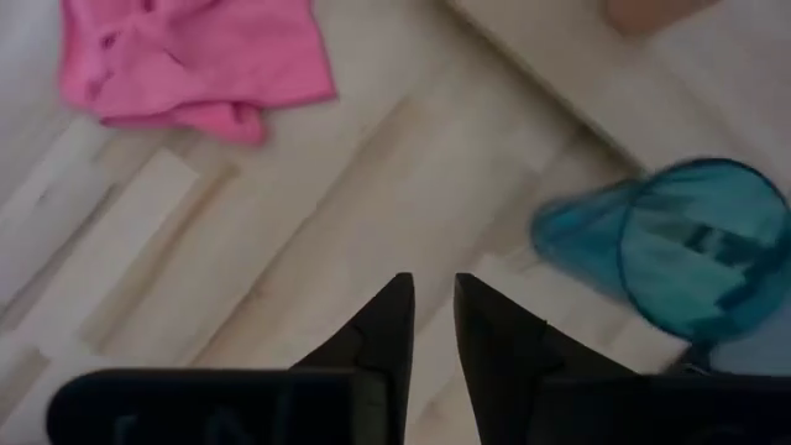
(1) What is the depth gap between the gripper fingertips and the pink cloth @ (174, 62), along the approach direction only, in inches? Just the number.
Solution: 9.1
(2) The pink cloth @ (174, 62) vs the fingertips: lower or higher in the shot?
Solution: Higher.
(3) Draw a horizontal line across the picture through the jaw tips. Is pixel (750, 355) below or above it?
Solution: Below.
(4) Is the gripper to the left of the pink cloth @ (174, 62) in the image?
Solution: No.
